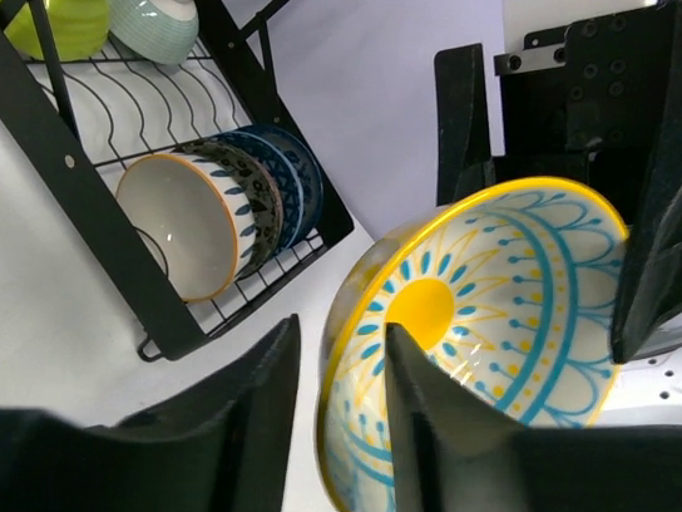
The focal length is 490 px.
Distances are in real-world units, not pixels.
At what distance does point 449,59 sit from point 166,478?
20.5 cm

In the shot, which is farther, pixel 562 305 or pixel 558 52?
pixel 558 52

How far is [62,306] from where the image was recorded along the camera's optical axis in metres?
0.347

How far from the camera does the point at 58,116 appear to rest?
323 millimetres

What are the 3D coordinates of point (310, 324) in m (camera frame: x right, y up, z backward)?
(-0.034, -0.077, -0.549)

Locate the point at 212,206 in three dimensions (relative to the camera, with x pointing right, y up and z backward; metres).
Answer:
(-0.090, 0.035, -0.352)

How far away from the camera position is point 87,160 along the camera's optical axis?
1.070 feet

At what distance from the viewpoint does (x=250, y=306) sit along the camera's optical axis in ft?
1.415

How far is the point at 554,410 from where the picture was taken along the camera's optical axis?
0.176 meters

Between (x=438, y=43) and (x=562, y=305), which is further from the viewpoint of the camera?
(x=438, y=43)

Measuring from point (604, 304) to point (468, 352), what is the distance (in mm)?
52

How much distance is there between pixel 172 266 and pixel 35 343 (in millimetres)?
112

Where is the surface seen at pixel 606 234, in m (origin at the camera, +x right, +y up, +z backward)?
(0.082, 0.007, -0.148)

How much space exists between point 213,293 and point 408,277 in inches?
9.43

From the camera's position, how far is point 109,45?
0.459 meters

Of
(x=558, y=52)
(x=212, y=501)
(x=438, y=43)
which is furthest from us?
(x=438, y=43)

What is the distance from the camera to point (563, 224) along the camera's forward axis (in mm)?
150

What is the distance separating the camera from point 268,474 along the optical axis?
93 mm

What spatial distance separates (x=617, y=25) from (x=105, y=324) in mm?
361

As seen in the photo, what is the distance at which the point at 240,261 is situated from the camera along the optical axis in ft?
1.175

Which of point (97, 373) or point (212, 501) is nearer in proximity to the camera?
point (212, 501)

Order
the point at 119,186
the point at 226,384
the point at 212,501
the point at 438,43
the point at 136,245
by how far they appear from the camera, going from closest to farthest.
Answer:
the point at 212,501 < the point at 226,384 < the point at 136,245 < the point at 119,186 < the point at 438,43

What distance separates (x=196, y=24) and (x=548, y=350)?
0.482 m
